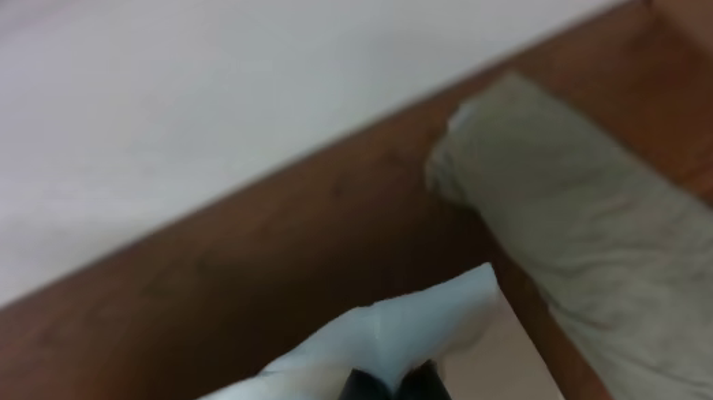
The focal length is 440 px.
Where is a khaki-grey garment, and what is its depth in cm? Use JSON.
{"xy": [691, 311], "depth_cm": 45.8}
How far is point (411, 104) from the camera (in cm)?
69.8
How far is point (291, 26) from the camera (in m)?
0.53
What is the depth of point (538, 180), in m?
0.56
